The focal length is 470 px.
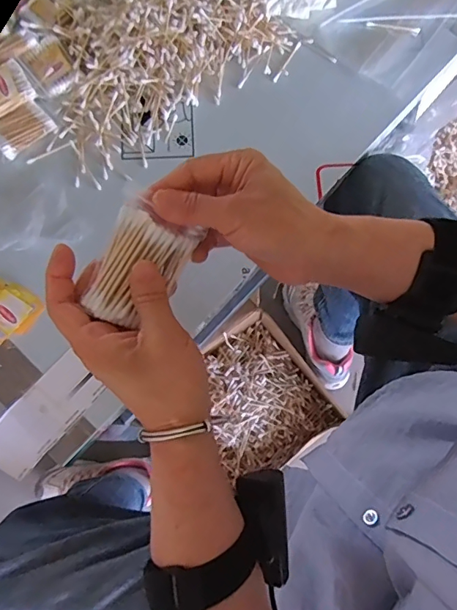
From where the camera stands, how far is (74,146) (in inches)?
22.63

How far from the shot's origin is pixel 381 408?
44.9 cm

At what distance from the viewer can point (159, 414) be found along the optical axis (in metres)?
0.292

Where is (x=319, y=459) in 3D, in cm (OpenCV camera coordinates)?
(9.0, 15.2, 46.4)

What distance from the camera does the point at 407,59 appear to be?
62.0cm

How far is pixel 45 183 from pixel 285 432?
0.614 m

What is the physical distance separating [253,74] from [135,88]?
5.95 inches

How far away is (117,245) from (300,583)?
294 mm

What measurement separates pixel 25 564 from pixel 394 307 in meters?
0.408

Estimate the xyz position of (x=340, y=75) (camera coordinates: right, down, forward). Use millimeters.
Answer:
(147, -302, 619)

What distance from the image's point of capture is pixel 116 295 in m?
0.308

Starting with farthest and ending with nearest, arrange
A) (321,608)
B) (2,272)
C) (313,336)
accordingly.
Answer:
(313,336) → (2,272) → (321,608)

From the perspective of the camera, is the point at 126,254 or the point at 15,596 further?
the point at 15,596

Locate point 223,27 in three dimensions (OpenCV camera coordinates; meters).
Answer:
(-0.006, -0.351, 0.595)

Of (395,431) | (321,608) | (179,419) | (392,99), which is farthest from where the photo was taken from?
(392,99)

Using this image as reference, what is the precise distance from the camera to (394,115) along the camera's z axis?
615 mm

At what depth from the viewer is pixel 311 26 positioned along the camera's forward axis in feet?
2.025

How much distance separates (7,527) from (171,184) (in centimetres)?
40.6

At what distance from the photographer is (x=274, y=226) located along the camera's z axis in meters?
0.290

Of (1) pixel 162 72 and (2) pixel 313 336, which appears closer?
(1) pixel 162 72

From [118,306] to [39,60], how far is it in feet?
1.454

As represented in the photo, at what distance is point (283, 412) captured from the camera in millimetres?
905

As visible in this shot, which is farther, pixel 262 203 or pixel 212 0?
pixel 212 0
